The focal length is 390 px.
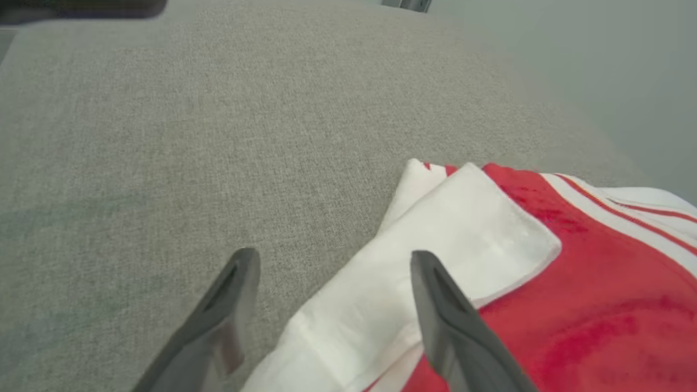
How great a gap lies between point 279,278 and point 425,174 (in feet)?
0.30

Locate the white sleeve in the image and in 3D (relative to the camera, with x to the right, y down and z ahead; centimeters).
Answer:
(368, 316), at (0.7, 4.1, 12.8)

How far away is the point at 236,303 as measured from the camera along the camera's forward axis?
8.2 cm

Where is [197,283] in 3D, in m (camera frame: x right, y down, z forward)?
(-0.060, 0.035, 0.148)

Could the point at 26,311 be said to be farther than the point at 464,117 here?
No

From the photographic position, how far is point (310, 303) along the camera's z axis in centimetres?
13.6

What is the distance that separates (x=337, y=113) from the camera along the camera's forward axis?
0.25 meters

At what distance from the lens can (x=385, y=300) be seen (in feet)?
0.43

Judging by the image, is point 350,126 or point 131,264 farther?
point 350,126

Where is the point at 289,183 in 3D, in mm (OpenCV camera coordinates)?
(-30, -6, 196)

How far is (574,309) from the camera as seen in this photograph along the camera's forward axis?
0.15 meters

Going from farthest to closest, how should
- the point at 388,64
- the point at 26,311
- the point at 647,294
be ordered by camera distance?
the point at 388,64
the point at 647,294
the point at 26,311

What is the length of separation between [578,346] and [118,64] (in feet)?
0.95

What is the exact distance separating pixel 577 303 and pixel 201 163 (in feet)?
0.58

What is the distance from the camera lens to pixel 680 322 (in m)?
0.15

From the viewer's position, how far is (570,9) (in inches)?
27.19

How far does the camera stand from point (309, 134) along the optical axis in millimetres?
226

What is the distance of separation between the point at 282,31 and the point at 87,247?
0.23 m
